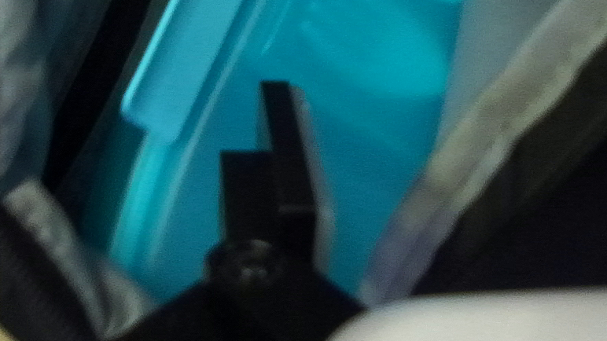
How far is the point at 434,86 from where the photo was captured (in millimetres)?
248

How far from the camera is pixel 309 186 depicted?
11.7 cm

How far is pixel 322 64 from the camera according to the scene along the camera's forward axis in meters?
0.228

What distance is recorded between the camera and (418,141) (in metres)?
0.248

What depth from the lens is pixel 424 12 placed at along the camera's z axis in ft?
0.799

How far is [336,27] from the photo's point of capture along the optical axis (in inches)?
8.99

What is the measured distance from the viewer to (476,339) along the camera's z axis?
0.080 m

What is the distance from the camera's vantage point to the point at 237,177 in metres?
0.129
